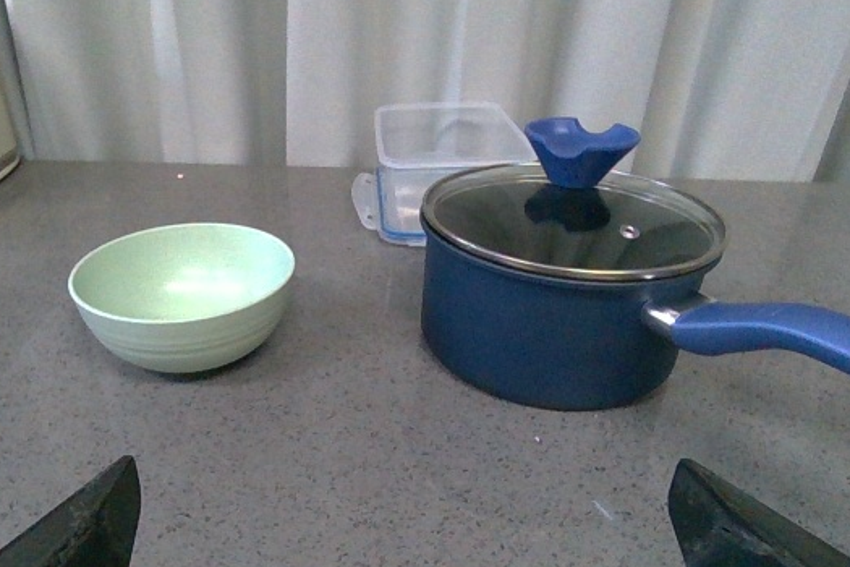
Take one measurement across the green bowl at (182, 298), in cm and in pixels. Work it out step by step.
Actual size: about 12.3 cm
Edge pixels: (72, 298), (289, 298)
Size in the image = 289 - 72 = 217 px
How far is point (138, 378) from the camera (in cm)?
38.9
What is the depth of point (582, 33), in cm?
66.7
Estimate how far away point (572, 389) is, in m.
0.351
